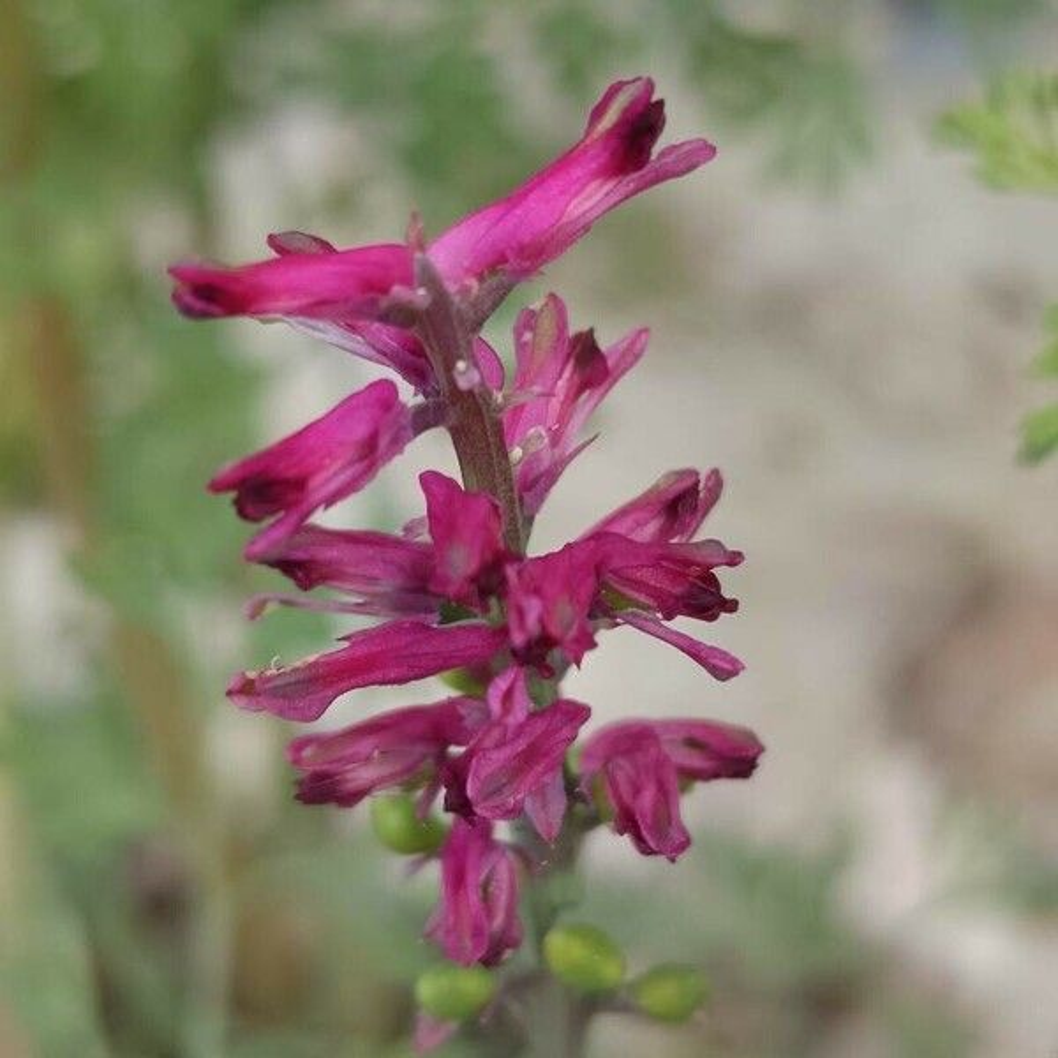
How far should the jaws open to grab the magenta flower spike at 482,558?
roughly 13 mm
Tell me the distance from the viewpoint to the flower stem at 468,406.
I'd estimate 68 mm.
